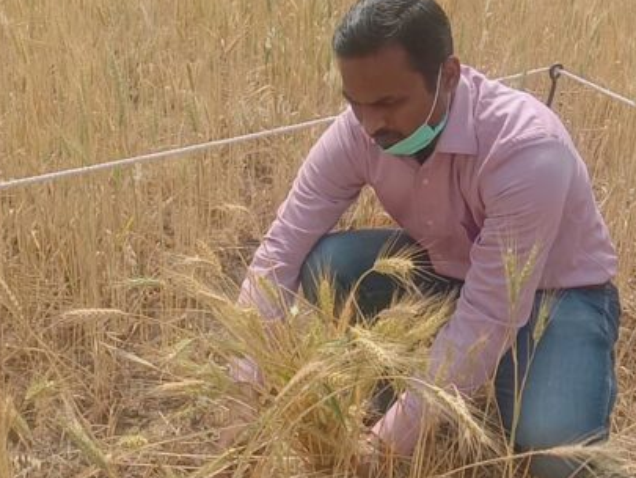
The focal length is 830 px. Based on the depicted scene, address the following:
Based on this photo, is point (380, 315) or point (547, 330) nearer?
point (380, 315)

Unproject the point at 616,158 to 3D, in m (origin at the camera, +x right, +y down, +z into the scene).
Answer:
(0.79, -0.22, 2.28)

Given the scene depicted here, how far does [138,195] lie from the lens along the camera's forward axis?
190 cm

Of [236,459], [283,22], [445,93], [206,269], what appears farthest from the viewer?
[283,22]

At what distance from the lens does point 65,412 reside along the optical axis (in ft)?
5.03

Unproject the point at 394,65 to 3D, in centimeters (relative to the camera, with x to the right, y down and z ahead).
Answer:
(12, -27, 133)

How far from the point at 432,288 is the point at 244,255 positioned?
55 centimetres

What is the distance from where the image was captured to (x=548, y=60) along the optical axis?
260cm

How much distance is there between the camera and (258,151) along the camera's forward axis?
2.30m

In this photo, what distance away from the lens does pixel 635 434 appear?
1663 millimetres

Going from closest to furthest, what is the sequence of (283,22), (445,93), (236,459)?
1. (236,459)
2. (445,93)
3. (283,22)

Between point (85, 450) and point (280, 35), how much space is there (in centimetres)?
164

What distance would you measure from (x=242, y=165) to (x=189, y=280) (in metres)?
0.85

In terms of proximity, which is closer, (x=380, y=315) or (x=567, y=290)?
(x=380, y=315)

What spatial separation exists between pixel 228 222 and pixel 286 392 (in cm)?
104

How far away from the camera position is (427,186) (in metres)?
1.56

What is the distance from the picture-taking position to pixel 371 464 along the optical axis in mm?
1254

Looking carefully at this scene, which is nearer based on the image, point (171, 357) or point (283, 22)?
point (171, 357)

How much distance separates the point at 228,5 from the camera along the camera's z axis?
2.64m

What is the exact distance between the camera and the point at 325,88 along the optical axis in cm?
242

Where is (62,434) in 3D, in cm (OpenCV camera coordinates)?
(-48, 37, 155)

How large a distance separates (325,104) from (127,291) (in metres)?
0.88

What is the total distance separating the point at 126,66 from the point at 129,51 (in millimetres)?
97
